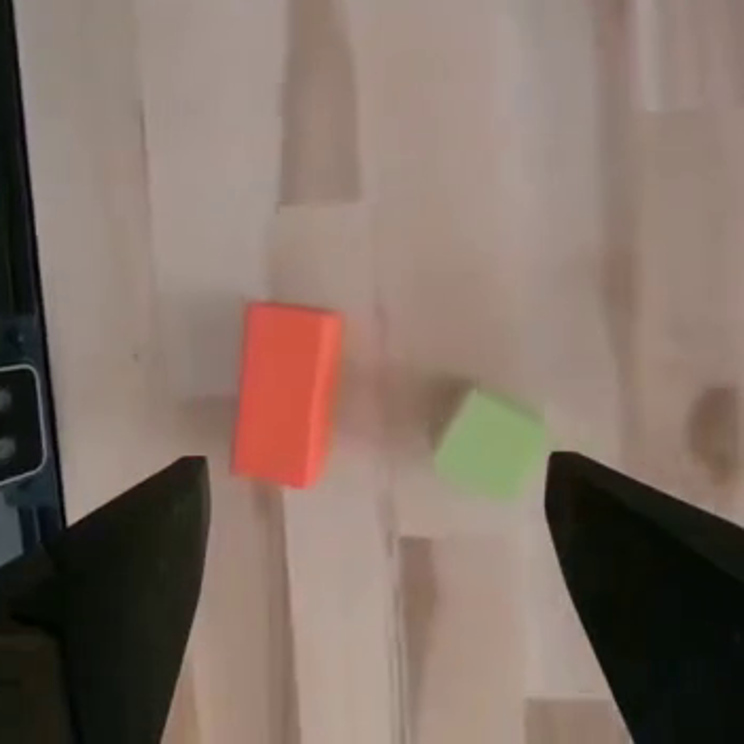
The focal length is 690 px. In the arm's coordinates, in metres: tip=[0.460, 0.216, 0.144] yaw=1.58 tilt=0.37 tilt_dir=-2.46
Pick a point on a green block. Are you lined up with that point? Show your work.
Green block: pixel (492, 444)
Where the gripper would land: (447, 387)
Gap right in the image ~ 0.017 m
Gap up in the image ~ -0.015 m
Image right, in the arm's axes = (cos(yaw), sin(yaw)) = (cos(1.58), sin(1.58)) = (-0.009, 1.000)
Image up, in the arm's axes = (-sin(yaw), cos(yaw)) = (-1.000, -0.009)
Move = gap right * image right + gap up * image up = 0.017 * (-0.009, 1.000) + (-0.015) * (-1.000, -0.009) = (0.015, 0.017) m
New position = tip + move = (0.460, 0.216) + (0.015, 0.017) = (0.475, 0.233) m
Distance to move = sqrt(0.015**2 + 0.017**2) = 0.023 m
Lined up (within 0.02 m)? 0.023 >= 0.02, so no
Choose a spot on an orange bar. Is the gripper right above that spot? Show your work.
Orange bar: pixel (291, 348)
Where the gripper would land: (447, 387)
Gap right in the image ~ -0.051 m
Gap up in the image ~ 0.014 m
Image right, in the arm's axes = (cos(yaw), sin(yaw)) = (cos(1.58), sin(1.58)) = (-0.009, 1.000)
Image up, in the arm's axes = (-sin(yaw), cos(yaw)) = (-1.000, -0.009)
Move = gap right * image right + gap up * image up = -0.051 * (-0.009, 1.000) + 0.014 * (-1.000, -0.009) = (-0.014, -0.051) m
New position = tip + move = (0.460, 0.216) + (-0.014, -0.051) = (0.446, 0.165) m
Distance to move = sqrt((-0.014)**2 + (-0.051)**2) = 0.053 m
Lined up (within 0.02 m)? 0.053 >= 0.02, so no
